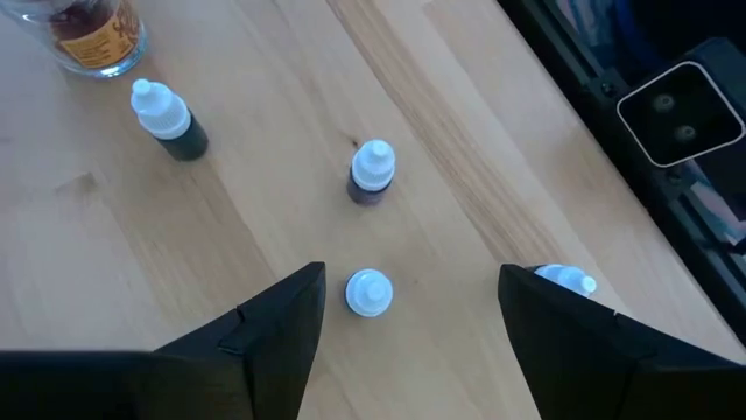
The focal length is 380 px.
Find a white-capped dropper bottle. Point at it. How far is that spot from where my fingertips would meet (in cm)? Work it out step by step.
Where the fingertips would meet: at (411, 279), depth ≈ 11.0 cm
White-capped dropper bottle: at (374, 159), depth ≈ 14.2 cm
Forward = object depth - fingertip depth = 14.2 - 11.0 = 3.2 cm
Right of the fingertips ≈ -1.1 cm
Down from the fingertips ≈ -3.9 cm
Total distance = √(forward² + right² + down²) = √(3.2² + (-1.1)² + (-3.9)²) = 5.2 cm
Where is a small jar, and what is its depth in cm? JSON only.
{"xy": [89, 30], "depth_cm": 15.2}
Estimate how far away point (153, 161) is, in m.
0.173
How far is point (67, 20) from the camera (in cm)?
14.4
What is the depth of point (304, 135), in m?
0.187
